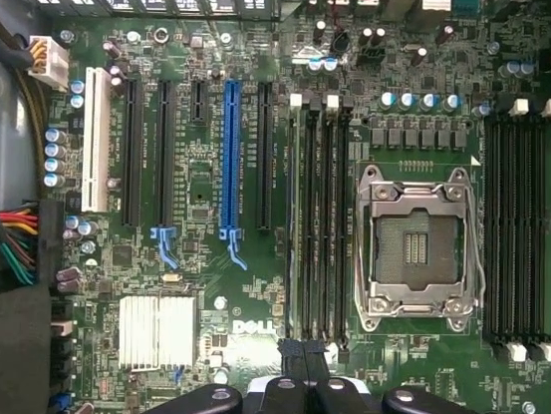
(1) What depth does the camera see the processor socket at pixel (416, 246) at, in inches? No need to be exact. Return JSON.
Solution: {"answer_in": 10}
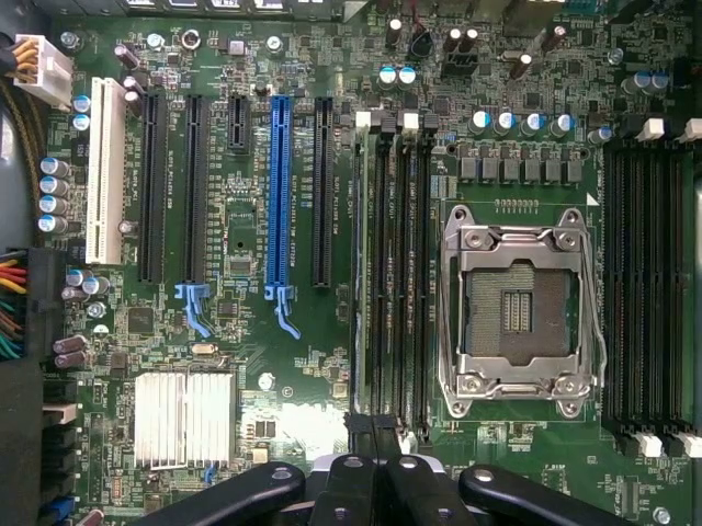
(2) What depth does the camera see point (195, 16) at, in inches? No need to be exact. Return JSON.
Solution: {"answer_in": 8}
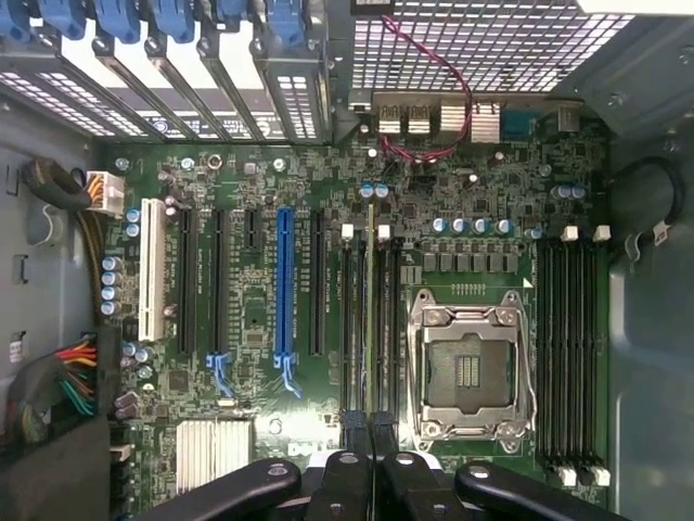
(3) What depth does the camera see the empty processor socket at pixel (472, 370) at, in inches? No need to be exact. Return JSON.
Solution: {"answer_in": 11}
